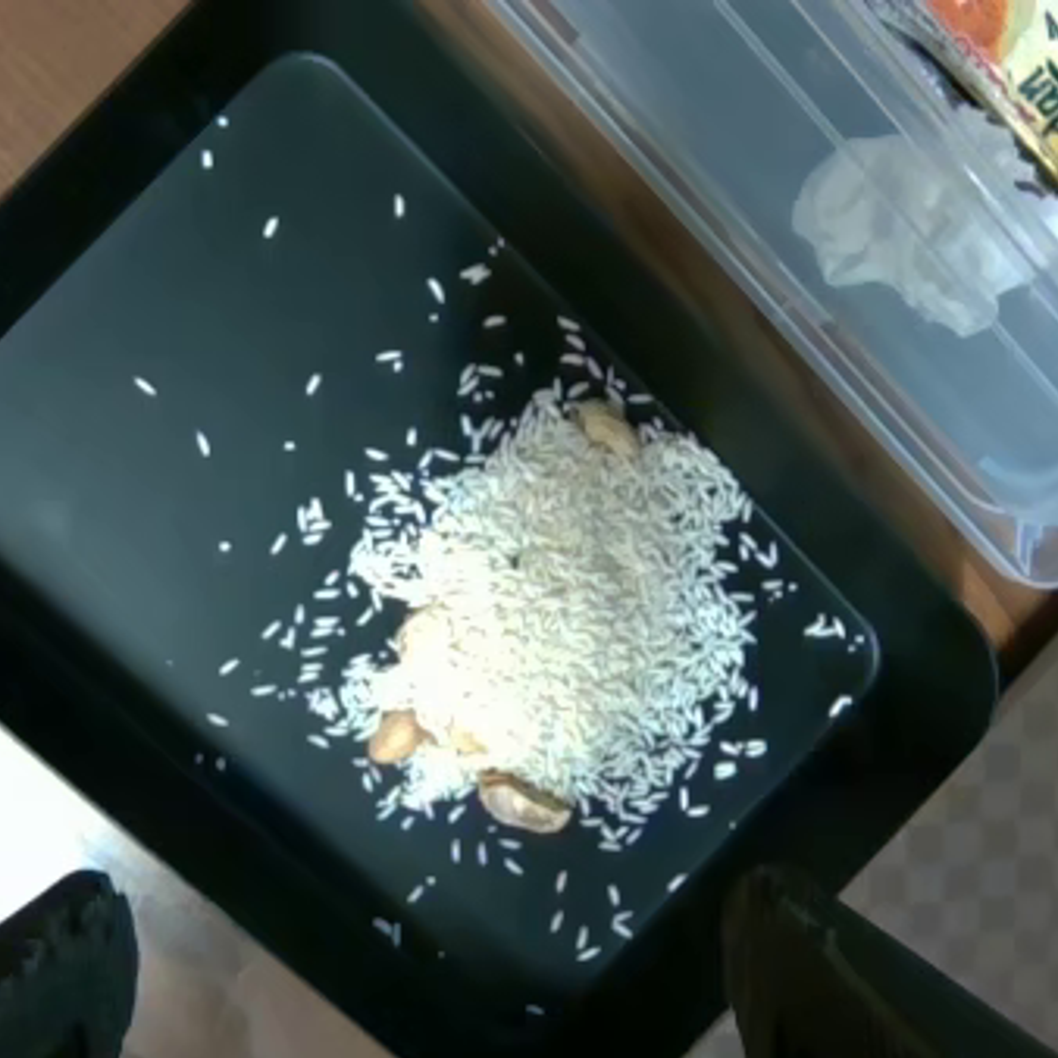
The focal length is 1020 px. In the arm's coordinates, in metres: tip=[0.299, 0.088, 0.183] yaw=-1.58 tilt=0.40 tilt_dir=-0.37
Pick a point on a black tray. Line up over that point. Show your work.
Black tray: pixel (7, 499)
Going straight down, the gripper lands at: (313, 627)
Offset right in the image ≈ -0.081 m
Offset up in the image ≈ 0.035 m
Image right, in the arm's axes = (cos(yaw), sin(yaw)) = (cos(-1.58), sin(-1.58)) = (-0.009, -1.000)
Image up, in the arm's axes = (-sin(yaw), cos(yaw)) = (1.000, -0.009)
Move = offset right · image right + offset up · image up = -0.081 · (-0.009, -1.000) + 0.035 · (1.000, -0.009) = (0.036, 0.081) m
Target = tip + move = (0.299, 0.088) + (0.036, 0.081) = (0.335, 0.169) m
Length of the move = √(0.036² + 0.081²) = 0.089 m
Lined up before moving (within 0.02 m)? 0.089 ≥ 0.02, so no
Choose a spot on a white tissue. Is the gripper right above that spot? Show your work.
White tissue: pixel (896, 220)
Going straight down, the gripper lands at: (313, 627)
Offset right in the image ≈ 0.130 m
Offset up in the image ≈ 0.102 m
Image right, in the arm's axes = (cos(yaw), sin(yaw)) = (cos(-1.58), sin(-1.58)) = (-0.009, -1.000)
Image up, in the arm's axes = (-sin(yaw), cos(yaw)) = (1.000, -0.009)
Move = offset right · image right + offset up · image up = 0.130 · (-0.009, -1.000) + 0.102 · (1.000, -0.009) = (0.101, -0.131) m
Target = tip + move = (0.299, 0.088) + (0.101, -0.131) = (0.400, -0.043) m
Length of the move = √(0.101² + (-0.131)²) = 0.165 m
Lined up (within 0.02 m)? 0.165 ≥ 0.02, so no
